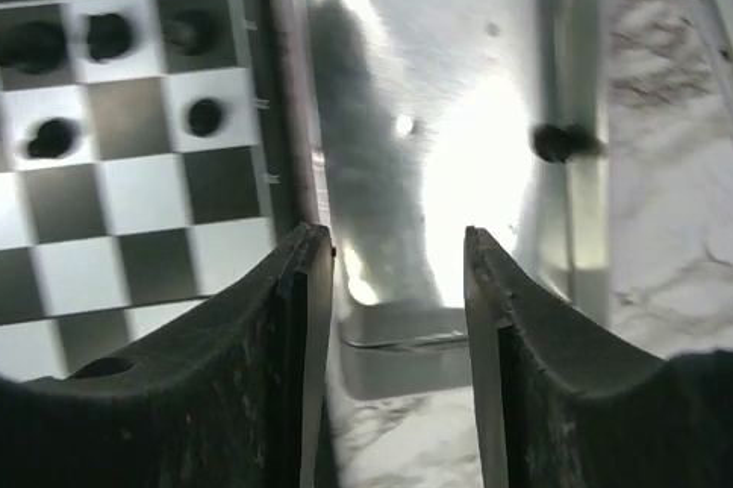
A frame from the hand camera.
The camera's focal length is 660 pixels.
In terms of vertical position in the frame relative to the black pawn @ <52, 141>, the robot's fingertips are further down.
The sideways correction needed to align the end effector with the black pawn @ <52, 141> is 0.138 meters left.
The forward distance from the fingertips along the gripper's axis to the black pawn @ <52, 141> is 0.088 meters.
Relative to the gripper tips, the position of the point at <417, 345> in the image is lower.
